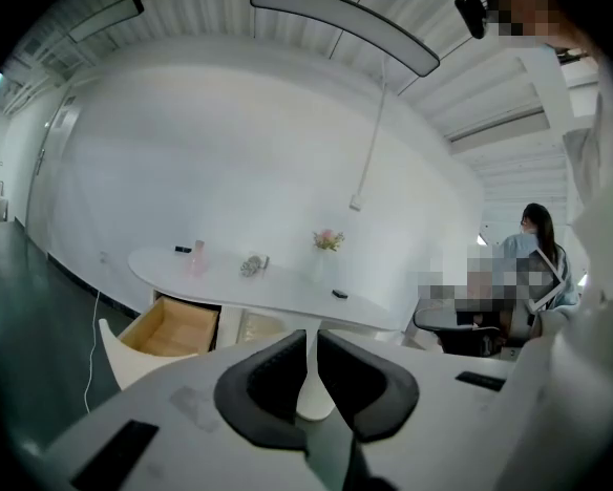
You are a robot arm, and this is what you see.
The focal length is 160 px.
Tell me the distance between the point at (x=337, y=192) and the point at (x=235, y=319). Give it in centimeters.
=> Looks like 93.5 cm.
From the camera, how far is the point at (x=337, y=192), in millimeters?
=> It's roughly 1029 mm from the lens.
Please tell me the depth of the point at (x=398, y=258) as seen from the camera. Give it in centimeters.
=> I'd estimate 118.7 cm.
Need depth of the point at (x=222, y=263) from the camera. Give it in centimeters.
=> It's about 66.9 cm away.
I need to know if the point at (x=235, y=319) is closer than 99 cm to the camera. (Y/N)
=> Y
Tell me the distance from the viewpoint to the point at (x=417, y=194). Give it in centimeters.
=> The point at (x=417, y=194) sits about 117.6 cm away.
